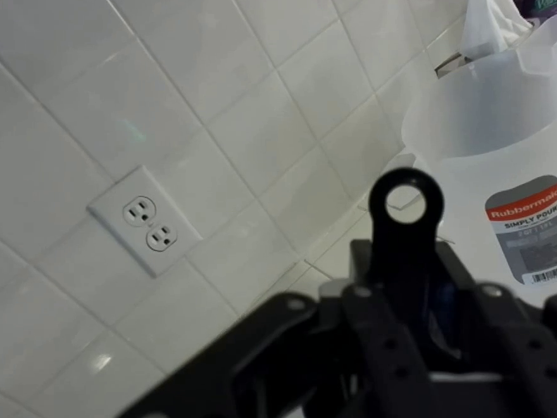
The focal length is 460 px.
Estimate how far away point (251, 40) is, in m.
0.525
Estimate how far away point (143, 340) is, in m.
0.548
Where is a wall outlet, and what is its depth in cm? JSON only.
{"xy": [145, 221], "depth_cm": 50.9}
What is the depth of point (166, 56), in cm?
47.6
